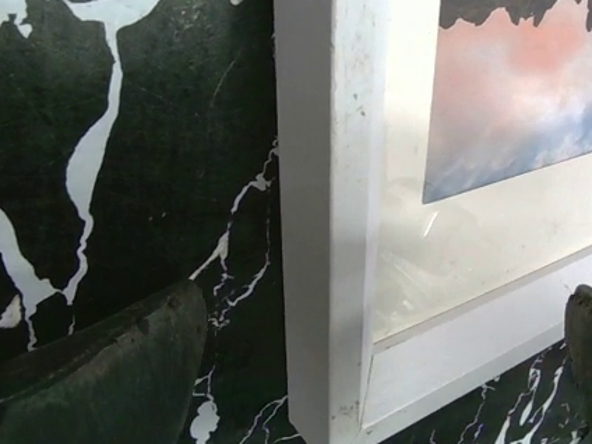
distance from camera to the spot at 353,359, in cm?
16.5 cm

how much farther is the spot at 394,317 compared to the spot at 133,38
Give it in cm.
6.6 cm

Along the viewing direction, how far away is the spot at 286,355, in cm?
18.7 cm

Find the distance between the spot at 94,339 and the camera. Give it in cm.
10.8 cm

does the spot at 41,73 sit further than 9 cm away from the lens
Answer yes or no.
yes

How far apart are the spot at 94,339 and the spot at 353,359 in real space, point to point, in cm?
7.8 cm

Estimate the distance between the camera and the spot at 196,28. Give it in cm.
13.2 cm

